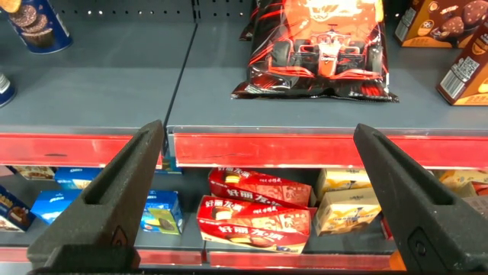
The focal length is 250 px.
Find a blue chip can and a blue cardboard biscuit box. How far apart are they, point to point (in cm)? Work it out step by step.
Blue chip can: at (36, 22), depth: about 36.9 cm
Blue cardboard biscuit box: at (162, 220), depth: about 55.7 cm
Gap across the image: about 37.8 cm
Depth gap = 55.7 - 36.9 = 18.8 cm
Total distance = sqrt(gap across the image^2 + depth gap^2) = sqrt(37.8^2 + 18.8^2) = 42.2 cm
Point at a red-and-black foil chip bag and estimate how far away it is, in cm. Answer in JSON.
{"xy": [293, 54], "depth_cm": 31.4}
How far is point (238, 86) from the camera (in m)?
0.324
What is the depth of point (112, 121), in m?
0.294
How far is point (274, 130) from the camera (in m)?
0.292
